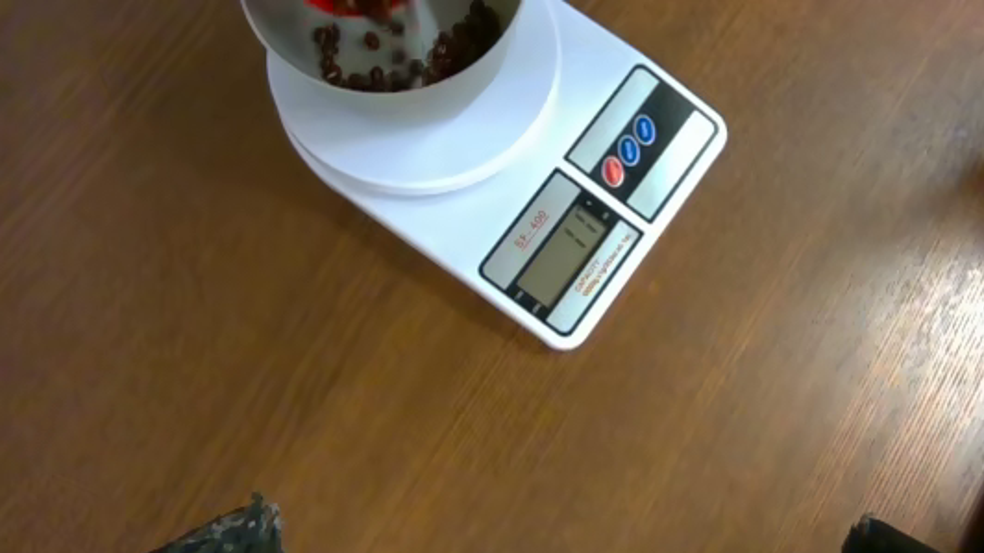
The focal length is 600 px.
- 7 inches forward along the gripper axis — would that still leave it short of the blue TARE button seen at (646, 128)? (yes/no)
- Yes
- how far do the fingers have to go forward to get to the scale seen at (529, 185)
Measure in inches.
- Approximately 9.1 inches
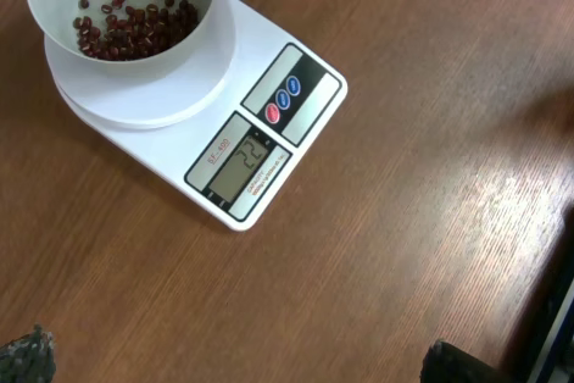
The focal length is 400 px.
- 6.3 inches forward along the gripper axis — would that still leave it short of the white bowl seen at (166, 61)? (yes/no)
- Yes
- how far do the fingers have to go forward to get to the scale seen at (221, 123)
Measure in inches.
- Approximately 9.1 inches
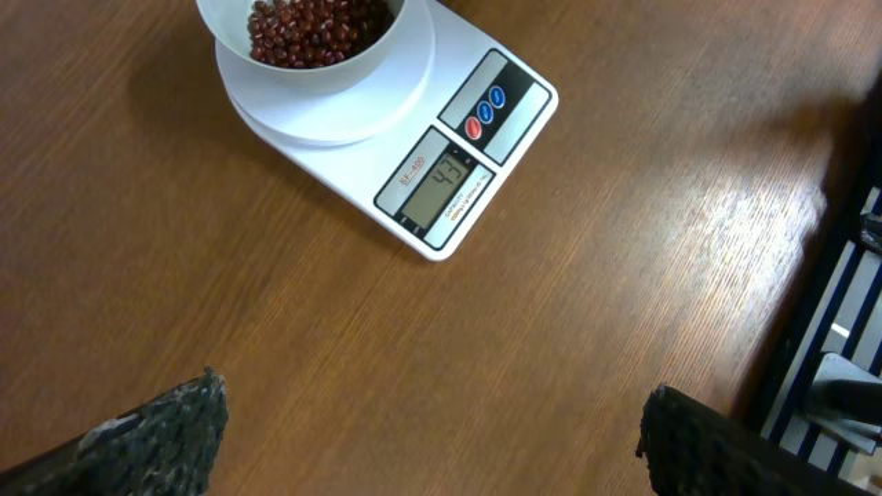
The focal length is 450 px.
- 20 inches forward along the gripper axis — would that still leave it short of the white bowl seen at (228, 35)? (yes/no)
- No
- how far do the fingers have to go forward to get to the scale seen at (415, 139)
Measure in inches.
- Approximately 9.1 inches
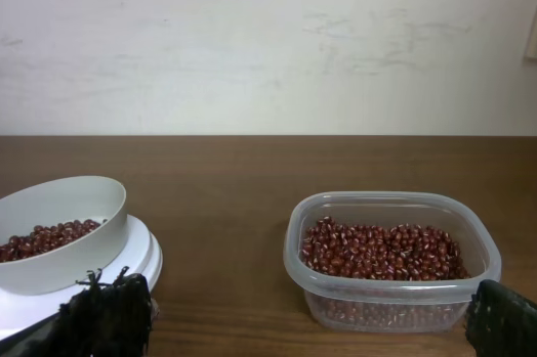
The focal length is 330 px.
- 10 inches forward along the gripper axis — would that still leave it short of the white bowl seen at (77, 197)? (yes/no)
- No
